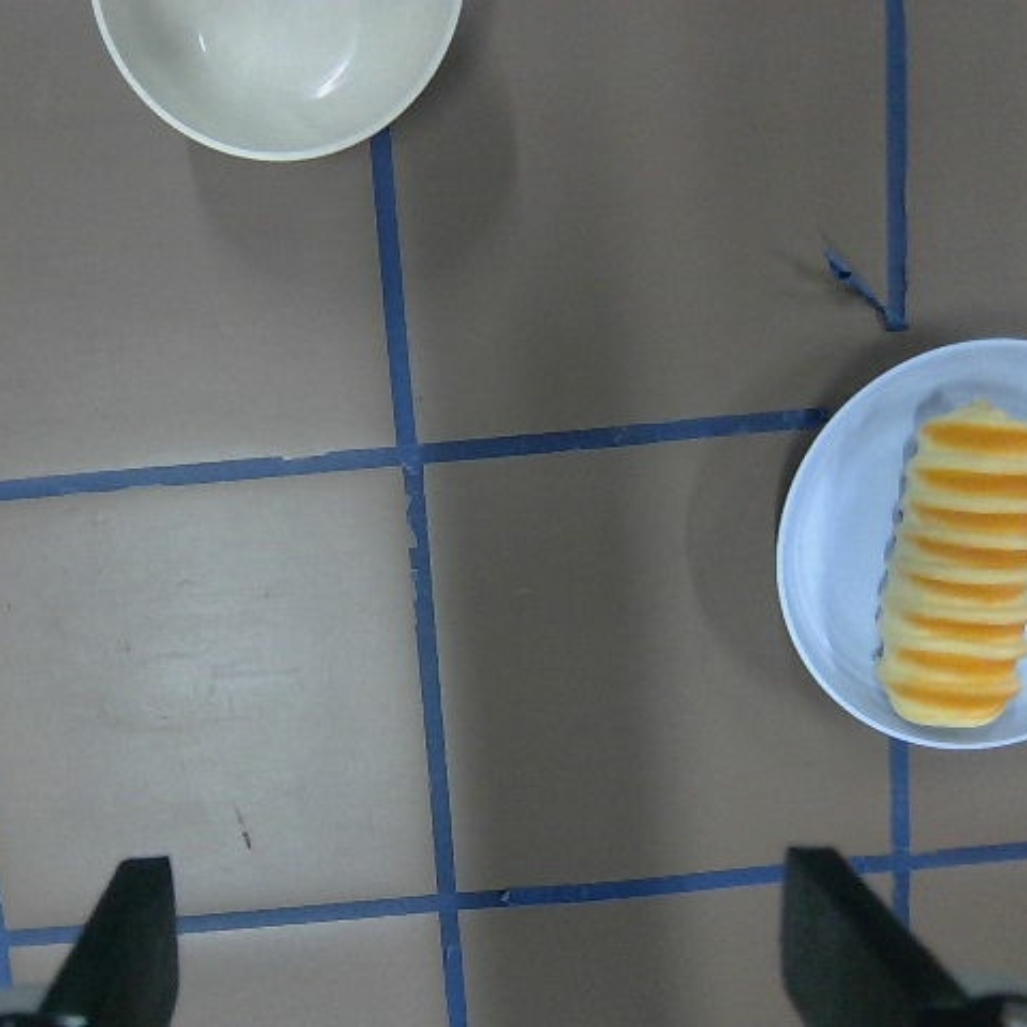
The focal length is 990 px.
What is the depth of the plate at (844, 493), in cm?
48.4
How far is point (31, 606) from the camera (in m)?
0.499
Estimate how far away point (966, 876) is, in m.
0.524
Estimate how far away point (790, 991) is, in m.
0.144
